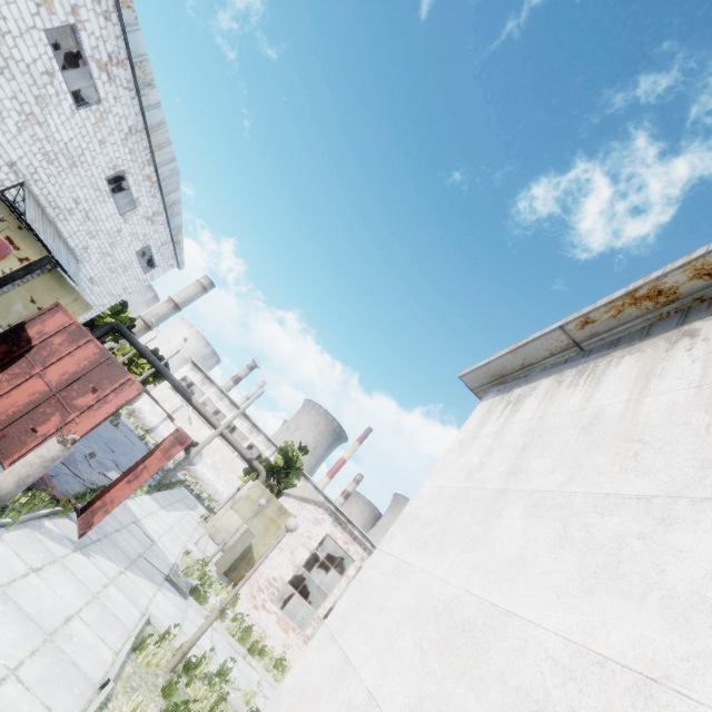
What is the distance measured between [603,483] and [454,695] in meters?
2.36

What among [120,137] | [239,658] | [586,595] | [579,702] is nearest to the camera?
[579,702]

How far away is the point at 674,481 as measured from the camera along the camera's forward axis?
3.02 m

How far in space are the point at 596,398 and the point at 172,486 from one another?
88.8 ft

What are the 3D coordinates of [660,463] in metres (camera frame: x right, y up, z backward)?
(2.78, -0.98, -3.25)

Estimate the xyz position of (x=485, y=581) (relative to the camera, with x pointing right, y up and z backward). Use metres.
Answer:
(1.36, -2.36, -3.73)

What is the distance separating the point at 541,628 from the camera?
9.54 feet

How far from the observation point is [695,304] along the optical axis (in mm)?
4641

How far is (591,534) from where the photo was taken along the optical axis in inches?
127

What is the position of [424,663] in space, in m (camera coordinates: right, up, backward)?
(0.67, -3.03, -3.51)

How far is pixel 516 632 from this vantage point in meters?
3.04

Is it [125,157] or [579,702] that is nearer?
[579,702]

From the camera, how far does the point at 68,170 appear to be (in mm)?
15797

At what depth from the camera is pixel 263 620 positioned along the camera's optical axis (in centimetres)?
1335

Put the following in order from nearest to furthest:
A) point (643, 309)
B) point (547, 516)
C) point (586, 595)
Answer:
point (586, 595) → point (547, 516) → point (643, 309)

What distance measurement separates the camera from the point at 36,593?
5.58 metres

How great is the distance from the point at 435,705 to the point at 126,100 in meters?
21.4

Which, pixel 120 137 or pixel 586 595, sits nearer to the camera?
pixel 586 595

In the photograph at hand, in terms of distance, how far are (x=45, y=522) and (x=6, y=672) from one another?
4241 mm

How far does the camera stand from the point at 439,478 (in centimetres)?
635

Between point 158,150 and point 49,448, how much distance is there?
17.2 metres

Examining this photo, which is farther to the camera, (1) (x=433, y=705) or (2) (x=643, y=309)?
(2) (x=643, y=309)

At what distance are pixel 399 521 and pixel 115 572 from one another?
23.1ft
